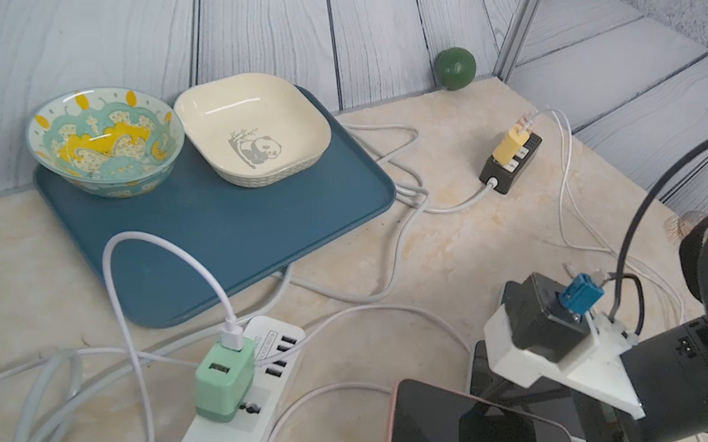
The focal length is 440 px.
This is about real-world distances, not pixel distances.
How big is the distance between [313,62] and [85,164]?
0.959 ft

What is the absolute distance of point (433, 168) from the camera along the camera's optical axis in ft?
2.033

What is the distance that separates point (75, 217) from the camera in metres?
0.444

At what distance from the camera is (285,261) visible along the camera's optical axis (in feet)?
1.460

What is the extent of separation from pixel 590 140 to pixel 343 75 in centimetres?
49.6

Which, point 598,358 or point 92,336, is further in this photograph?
point 92,336

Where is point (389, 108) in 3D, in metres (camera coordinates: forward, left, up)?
(0.705, -0.064, 0.162)

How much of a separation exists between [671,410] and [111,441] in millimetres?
362

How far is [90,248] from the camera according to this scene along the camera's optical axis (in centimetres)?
42.8

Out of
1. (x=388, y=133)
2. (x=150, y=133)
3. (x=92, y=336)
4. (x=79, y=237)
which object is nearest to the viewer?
(x=92, y=336)

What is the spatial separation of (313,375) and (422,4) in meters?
0.546

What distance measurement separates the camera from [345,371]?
389 mm

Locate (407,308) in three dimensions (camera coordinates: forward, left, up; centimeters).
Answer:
(44.3, -5.9, -8.6)

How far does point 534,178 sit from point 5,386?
63.2cm

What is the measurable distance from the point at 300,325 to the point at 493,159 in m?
0.360

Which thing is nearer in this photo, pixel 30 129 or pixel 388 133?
pixel 30 129

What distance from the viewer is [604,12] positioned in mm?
742

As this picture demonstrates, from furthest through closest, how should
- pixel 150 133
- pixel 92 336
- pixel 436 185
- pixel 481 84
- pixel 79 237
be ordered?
pixel 481 84 → pixel 436 185 → pixel 150 133 → pixel 79 237 → pixel 92 336

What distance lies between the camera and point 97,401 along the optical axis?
1.137 ft

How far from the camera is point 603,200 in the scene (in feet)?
2.136

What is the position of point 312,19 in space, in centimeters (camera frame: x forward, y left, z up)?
(59.3, 4.3, 23.4)

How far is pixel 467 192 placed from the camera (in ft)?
1.958

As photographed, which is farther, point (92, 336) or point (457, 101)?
point (457, 101)
